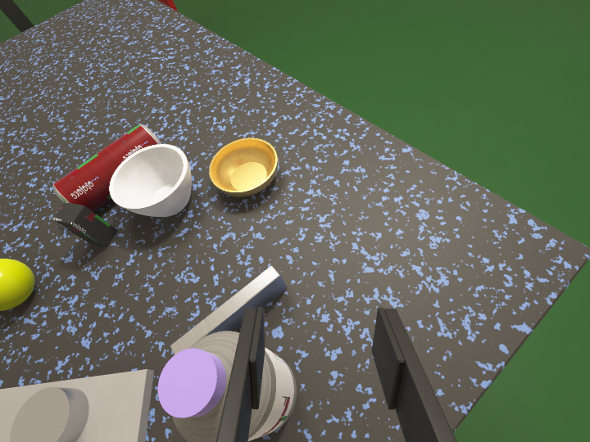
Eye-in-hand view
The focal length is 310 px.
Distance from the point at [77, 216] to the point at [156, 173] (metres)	0.10
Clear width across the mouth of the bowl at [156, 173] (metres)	0.08
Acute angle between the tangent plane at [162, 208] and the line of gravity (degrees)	17
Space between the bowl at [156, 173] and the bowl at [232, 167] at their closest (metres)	0.02
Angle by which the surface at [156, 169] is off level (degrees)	67
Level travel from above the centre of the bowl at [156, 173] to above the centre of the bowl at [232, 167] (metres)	0.11
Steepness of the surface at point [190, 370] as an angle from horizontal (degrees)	0
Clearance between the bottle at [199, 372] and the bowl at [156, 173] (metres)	0.18
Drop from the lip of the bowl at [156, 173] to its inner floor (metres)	0.05
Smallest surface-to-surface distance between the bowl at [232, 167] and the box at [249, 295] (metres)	0.10
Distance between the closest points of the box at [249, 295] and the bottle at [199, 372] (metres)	0.03
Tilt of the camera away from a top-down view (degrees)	32
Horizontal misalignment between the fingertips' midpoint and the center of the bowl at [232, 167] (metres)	0.25
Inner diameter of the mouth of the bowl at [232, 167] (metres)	0.08
